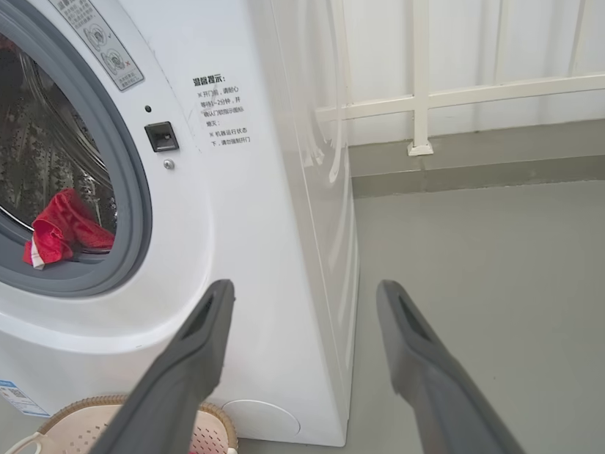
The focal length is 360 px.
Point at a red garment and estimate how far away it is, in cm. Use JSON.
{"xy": [64, 224], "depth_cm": 46.5}
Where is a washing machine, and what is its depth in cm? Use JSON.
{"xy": [126, 84], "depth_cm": 26.3}
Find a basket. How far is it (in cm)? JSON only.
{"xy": [67, 435], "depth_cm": 50.6}
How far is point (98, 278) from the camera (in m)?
0.399
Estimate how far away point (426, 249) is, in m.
0.877
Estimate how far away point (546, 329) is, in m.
0.625
